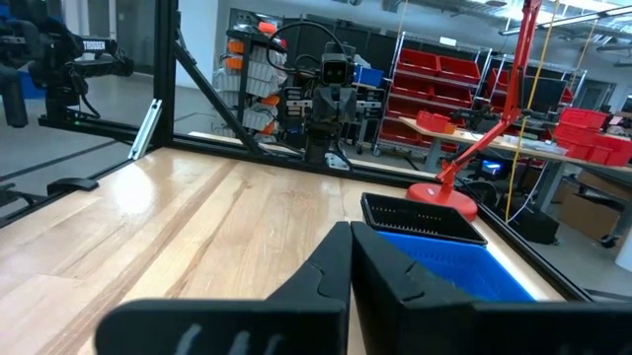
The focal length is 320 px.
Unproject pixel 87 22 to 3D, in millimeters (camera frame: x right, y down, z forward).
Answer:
(-3118, -2112, 4279)

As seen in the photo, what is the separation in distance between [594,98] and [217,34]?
515.1 cm

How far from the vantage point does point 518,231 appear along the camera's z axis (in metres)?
2.538

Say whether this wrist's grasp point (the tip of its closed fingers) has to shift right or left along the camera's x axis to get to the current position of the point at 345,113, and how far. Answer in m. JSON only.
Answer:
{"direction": "right", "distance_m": 0.033}

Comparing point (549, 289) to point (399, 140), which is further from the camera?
point (399, 140)

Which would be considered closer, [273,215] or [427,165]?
[273,215]

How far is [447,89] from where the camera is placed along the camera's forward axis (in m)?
3.586

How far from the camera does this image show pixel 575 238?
2795 millimetres

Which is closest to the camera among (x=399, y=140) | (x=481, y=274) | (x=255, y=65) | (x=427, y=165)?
(x=481, y=274)

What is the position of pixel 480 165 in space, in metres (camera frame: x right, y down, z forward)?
(1.805, -0.151, 3.566)

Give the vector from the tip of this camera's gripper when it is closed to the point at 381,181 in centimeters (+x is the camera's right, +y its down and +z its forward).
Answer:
(13.7, -1.1, 64.6)

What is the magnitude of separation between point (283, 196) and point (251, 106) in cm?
212.4

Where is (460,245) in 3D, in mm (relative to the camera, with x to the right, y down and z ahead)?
(166, 78, 374)

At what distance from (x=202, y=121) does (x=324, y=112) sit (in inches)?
124.14

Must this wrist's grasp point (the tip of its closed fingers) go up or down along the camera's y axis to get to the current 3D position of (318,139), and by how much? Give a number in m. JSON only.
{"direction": "up", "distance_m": 0.108}

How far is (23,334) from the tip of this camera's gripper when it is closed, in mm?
300

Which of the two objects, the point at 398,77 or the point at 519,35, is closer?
the point at 519,35

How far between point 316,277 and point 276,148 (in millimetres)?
750

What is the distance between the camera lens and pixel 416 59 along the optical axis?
138.63 inches

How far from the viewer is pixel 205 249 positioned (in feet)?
1.303

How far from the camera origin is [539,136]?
309.5 cm

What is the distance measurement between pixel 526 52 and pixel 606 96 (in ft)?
16.862

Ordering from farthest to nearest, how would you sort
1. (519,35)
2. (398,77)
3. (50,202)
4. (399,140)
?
(399,140) > (398,77) > (519,35) > (50,202)

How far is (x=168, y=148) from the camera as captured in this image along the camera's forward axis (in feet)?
2.382

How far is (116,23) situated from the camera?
4.396 meters

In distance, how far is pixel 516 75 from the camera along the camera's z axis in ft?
2.142

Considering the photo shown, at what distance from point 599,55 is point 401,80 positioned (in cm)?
299.5
